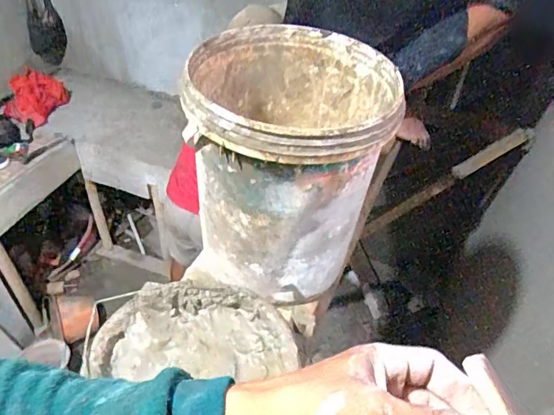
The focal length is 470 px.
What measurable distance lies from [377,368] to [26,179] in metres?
2.14

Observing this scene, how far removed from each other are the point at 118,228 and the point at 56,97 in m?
0.77

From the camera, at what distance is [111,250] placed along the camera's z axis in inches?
100.17

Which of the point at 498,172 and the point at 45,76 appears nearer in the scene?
the point at 498,172

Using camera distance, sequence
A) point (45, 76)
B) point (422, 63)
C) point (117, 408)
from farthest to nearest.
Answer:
1. point (45, 76)
2. point (422, 63)
3. point (117, 408)

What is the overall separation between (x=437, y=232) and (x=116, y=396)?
1461 millimetres

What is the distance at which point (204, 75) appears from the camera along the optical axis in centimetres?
71.3

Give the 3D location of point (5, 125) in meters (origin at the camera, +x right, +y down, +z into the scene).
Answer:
(-1.260, -0.379, 2.167)

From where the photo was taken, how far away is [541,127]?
4.437 feet

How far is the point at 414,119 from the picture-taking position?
49.39 inches

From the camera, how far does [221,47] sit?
718mm

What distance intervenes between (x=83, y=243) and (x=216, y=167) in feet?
7.42

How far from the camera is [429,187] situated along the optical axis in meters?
1.54

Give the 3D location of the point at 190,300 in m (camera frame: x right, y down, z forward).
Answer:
(-0.115, 0.124, 0.623)

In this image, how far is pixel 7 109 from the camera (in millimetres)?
2157

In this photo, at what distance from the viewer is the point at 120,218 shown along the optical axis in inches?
102.81

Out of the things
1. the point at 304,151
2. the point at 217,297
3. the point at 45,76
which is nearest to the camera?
the point at 304,151

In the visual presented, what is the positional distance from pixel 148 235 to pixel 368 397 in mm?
2547

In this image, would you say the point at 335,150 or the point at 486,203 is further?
the point at 486,203

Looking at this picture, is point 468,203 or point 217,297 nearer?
point 217,297

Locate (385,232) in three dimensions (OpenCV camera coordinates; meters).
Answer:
(0.377, 0.089, 1.625)

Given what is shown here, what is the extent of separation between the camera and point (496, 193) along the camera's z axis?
4.987 ft

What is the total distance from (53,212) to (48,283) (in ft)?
1.27
